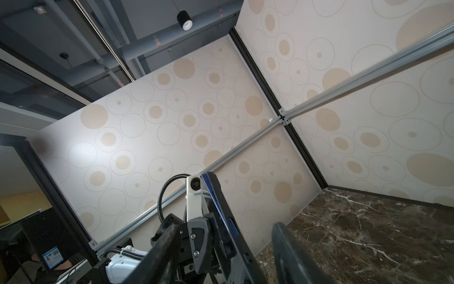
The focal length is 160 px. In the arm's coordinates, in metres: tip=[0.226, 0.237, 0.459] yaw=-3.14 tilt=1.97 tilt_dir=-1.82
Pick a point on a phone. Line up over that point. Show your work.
Phone: pixel (221, 204)
Spot straight below the gripper: below the image
Error right in the image ≈ -0.008 m
Error up in the image ≈ 0.065 m
Image right, in the arm's axes = (cos(yaw), sin(yaw)) = (cos(-3.14), sin(-3.14)) = (-1.000, -0.002)
Image up, in the arm's axes = (-sin(yaw), cos(yaw)) = (0.002, -1.000)
Move = error right × image right + error up × image up = -0.008 × (-1.000, -0.002) + 0.065 × (0.002, -1.000) = (0.008, -0.065) m
Target = tip + move = (0.226, 0.237) + (0.008, -0.065) = (0.234, 0.172) m
Distance to move = √(0.008² + (-0.065)²) = 0.065 m
Lined up before the move (within 0.02 m)? 0.065 ≥ 0.02, so no
